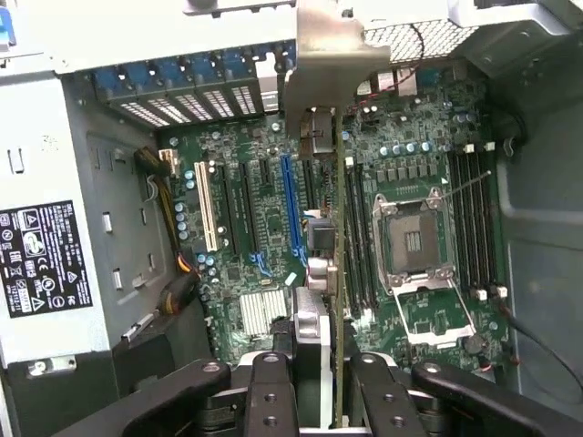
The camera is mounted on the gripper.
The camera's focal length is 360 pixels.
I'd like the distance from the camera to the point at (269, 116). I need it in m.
0.351 m.
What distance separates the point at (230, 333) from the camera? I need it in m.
0.363 m.
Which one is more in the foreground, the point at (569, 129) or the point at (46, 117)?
The point at (46, 117).
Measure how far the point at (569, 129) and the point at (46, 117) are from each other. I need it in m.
0.349 m.
